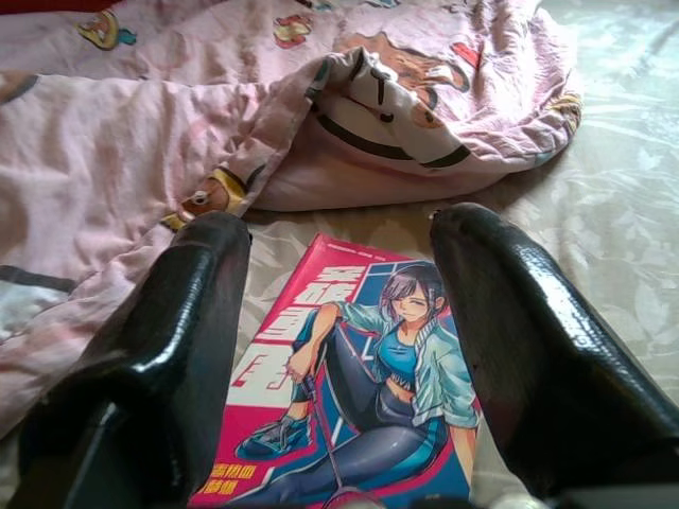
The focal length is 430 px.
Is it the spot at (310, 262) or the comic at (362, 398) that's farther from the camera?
spot at (310, 262)
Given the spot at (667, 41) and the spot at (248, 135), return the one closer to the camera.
spot at (248, 135)
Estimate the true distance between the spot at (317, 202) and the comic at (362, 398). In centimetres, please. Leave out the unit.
18.0
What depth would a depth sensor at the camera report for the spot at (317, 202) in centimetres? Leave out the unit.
37.1
